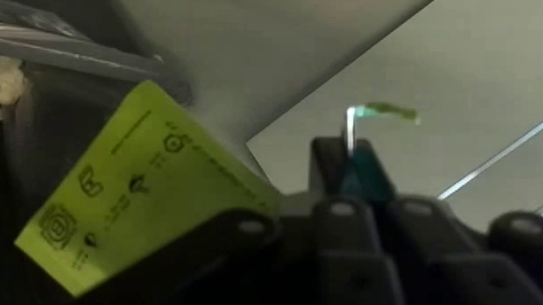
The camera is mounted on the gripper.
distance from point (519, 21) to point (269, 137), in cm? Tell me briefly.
24.8 centimeters or so.
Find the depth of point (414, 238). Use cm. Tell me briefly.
Depth: 12.2 centimeters.
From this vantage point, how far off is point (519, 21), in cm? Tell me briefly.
Roughly 58.5 centimeters.
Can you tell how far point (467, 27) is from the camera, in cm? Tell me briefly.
About 60.1 centimeters from the camera.
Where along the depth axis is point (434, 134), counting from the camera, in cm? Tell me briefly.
Maybe 58.0 centimeters.
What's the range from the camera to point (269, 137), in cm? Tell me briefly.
Maybe 64.3 centimeters.
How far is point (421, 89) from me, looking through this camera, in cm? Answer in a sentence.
I'd estimate 59.9 centimeters.
